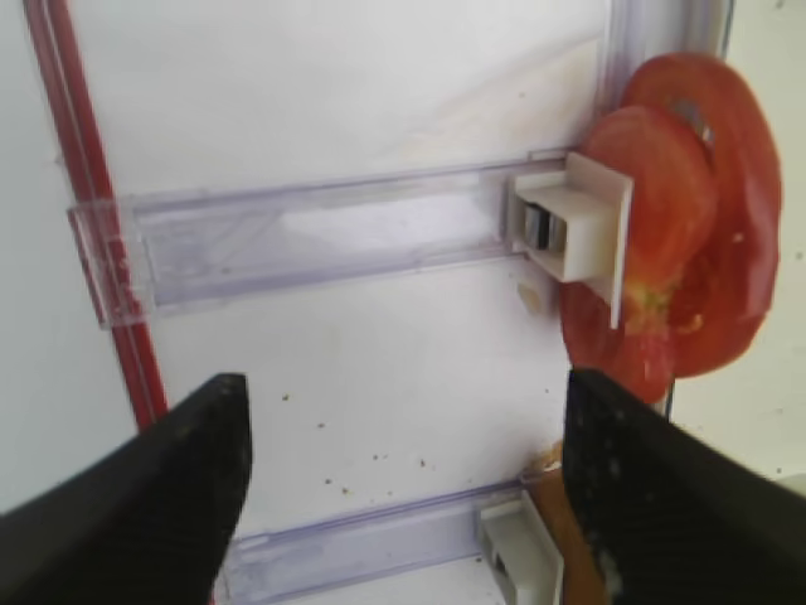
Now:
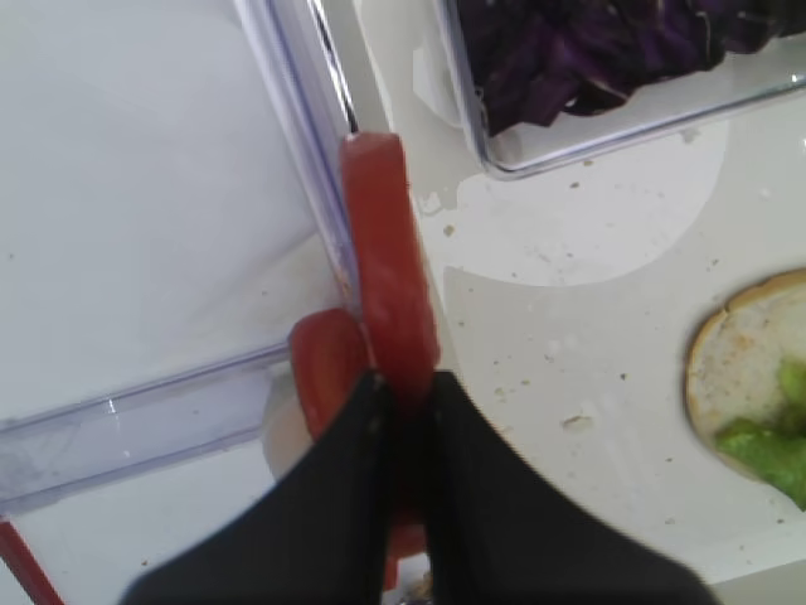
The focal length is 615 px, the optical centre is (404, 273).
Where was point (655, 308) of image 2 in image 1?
out of view
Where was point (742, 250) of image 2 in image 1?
out of view
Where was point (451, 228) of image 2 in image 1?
hidden
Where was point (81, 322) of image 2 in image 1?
[325, 85]
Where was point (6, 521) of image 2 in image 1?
[143, 321]
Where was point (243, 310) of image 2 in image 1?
[496, 112]
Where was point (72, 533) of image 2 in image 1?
[219, 348]
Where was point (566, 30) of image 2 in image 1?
out of view
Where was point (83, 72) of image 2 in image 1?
out of view
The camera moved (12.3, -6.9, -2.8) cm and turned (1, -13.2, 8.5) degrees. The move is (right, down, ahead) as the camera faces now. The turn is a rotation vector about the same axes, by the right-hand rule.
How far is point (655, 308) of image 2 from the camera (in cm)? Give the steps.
In image 1: out of view, so can't triangulate
Estimated depth ≈ 22.3 cm
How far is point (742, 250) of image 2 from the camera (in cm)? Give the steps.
In image 1: out of view, so can't triangulate
Estimated depth ≈ 21.6 cm
